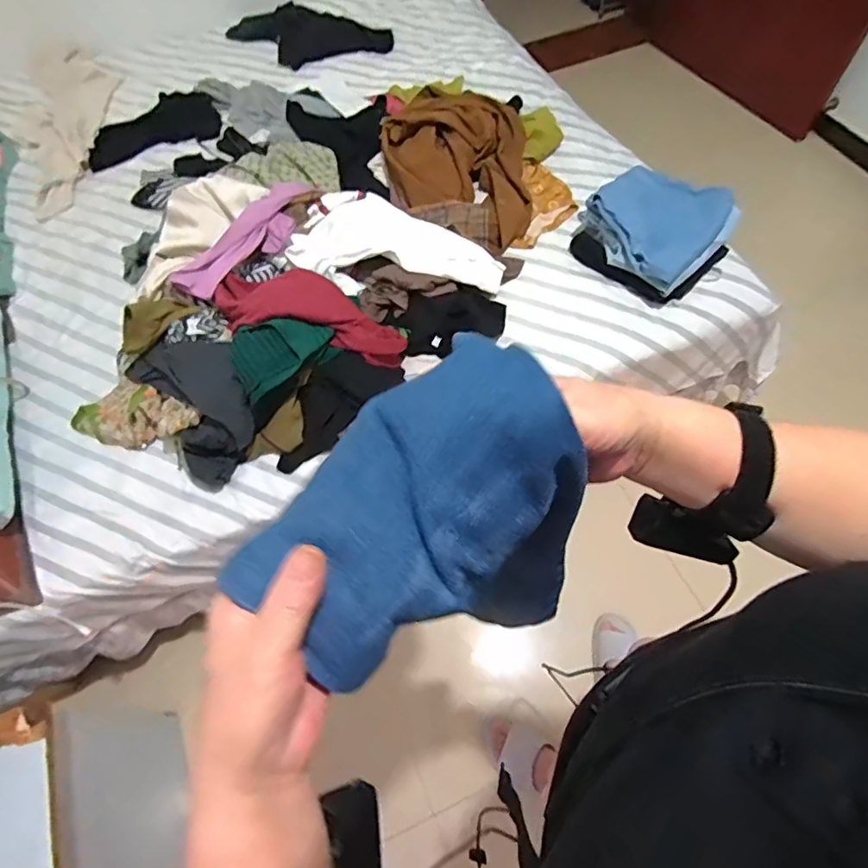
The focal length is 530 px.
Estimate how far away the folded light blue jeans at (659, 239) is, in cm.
114.1
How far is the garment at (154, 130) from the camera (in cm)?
152.3
